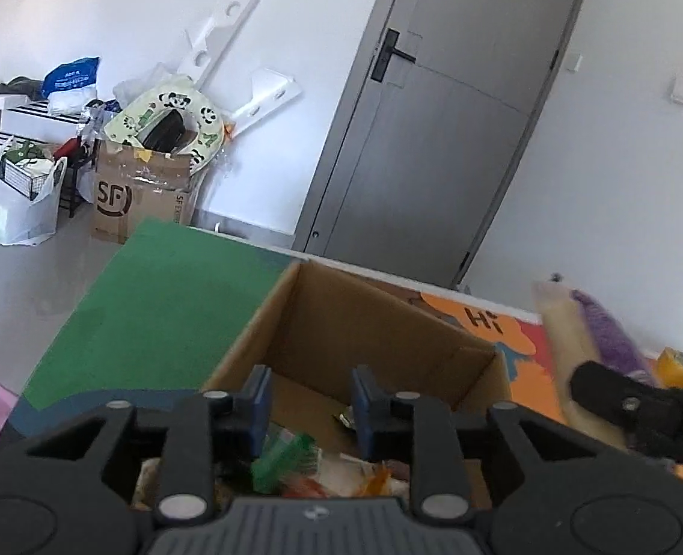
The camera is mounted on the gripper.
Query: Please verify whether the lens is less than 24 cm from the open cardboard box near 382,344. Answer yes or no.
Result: no
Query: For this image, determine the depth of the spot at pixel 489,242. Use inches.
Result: 79
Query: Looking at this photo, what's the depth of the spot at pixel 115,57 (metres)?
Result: 1.52
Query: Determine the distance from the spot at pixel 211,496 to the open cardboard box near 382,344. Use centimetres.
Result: 24
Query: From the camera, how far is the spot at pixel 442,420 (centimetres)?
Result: 9
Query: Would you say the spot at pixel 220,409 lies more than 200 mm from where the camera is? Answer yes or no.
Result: no
